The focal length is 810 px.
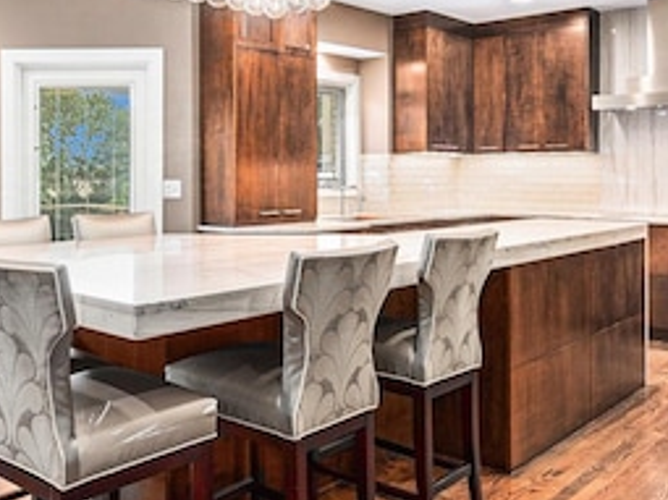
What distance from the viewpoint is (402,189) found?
7.44 metres

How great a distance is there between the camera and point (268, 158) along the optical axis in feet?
17.3

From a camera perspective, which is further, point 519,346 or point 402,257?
point 519,346

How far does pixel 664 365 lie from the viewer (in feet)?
18.8

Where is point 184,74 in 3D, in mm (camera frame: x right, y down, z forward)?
(-930, -1092, 4888)

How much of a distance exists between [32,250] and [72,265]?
78 cm

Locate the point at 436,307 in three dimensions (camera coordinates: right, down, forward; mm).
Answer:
(297, 166, 2701)

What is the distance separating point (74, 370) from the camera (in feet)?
8.21

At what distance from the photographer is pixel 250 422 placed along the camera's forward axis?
226 cm

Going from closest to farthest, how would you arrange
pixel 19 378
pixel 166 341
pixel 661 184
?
pixel 19 378, pixel 166 341, pixel 661 184

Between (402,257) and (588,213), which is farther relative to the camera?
(588,213)

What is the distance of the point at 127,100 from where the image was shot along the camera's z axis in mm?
4971

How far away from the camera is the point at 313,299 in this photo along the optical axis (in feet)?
6.92

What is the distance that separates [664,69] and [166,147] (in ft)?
12.7

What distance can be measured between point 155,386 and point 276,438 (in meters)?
0.34

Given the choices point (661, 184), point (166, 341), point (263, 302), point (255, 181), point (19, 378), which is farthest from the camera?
point (661, 184)

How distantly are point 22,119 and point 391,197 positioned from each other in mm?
3563

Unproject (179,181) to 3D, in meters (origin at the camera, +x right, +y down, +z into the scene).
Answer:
(-0.98, -0.43, 5.00)

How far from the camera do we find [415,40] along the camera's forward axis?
22.6ft

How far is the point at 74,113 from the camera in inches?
195

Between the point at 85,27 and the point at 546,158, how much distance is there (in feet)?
13.9

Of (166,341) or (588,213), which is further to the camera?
(588,213)

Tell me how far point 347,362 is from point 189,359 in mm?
475
